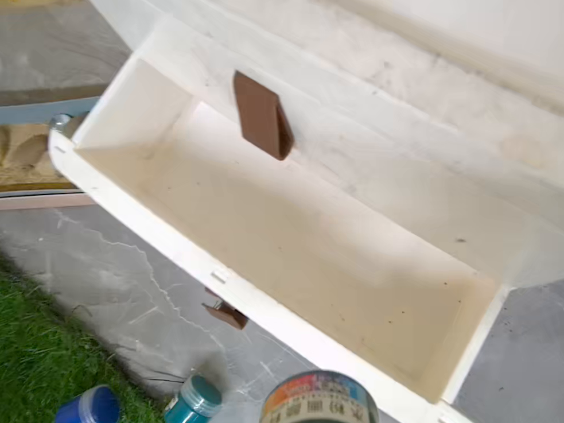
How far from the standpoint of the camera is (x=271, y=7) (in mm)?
117

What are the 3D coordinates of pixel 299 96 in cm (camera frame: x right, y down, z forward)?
(0.7, -3.8, 14.1)

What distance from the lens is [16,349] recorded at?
36.0 centimetres

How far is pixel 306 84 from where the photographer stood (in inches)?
5.07

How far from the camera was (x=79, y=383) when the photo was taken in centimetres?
34.4

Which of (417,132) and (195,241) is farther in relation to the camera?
(195,241)

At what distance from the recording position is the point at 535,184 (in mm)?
94

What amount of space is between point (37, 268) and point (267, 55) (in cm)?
35.4

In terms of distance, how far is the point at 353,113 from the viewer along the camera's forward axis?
0.12 metres

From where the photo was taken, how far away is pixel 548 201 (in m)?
0.10

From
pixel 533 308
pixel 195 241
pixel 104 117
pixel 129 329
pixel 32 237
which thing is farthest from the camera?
pixel 32 237

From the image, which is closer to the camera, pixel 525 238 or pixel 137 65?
pixel 525 238

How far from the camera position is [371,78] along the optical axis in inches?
4.14

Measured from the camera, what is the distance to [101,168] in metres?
0.25

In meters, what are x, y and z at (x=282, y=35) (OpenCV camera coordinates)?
(0.001, -0.047, 0.115)

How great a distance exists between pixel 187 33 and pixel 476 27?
0.11m

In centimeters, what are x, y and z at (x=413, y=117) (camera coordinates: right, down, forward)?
(3.6, -2.4, 10.4)

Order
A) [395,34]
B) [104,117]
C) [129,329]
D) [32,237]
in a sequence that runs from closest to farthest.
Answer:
[395,34] < [104,117] < [129,329] < [32,237]

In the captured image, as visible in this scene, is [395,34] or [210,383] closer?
[395,34]

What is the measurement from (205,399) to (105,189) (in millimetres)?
171

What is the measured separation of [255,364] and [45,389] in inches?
7.25

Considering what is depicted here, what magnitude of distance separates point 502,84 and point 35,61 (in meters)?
0.50

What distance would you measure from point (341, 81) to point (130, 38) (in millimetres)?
167
